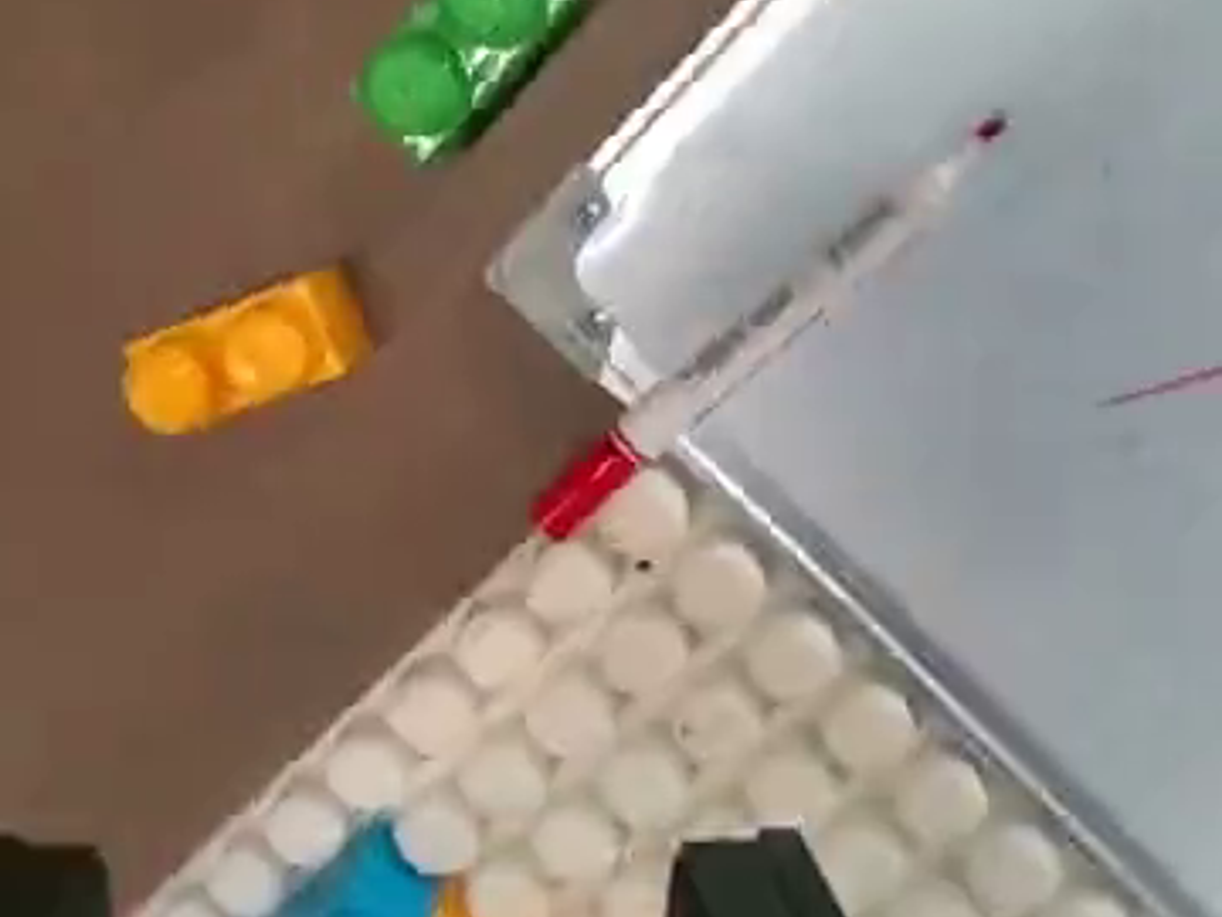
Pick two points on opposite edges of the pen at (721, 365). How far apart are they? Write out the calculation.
True size ≈ 16.7 cm
Endpoints: (536, 523), (1003, 128)
Size in pixels = √((1003 - 536)² + (523 - 128)²) = 612 px
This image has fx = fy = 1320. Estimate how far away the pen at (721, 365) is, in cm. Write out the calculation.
Distance = focal length × true size / size in pixels = 1320 × 16.7 / 612 = 36.0 cm
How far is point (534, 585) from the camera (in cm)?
39.4
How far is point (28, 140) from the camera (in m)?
0.43
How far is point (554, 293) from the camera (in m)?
0.38
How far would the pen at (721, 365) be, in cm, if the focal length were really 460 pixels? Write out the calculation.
Distance = focal length × true size / size in pixels = 460 × 16.7 / 612 = 12.6 cm
